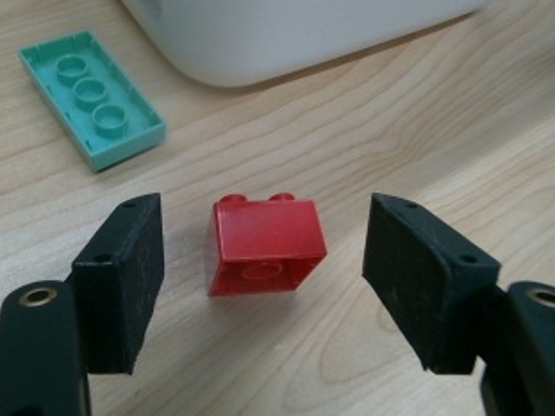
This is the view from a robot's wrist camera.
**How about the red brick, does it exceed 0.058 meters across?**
no

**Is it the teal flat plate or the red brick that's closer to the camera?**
red brick

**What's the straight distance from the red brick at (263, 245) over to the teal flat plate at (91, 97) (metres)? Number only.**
0.099

